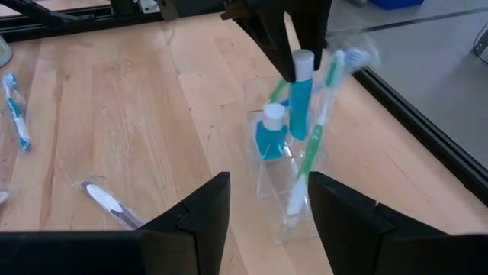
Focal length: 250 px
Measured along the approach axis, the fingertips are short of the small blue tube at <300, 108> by 14 centimetres.
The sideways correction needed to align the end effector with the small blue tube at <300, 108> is 4 centimetres right.
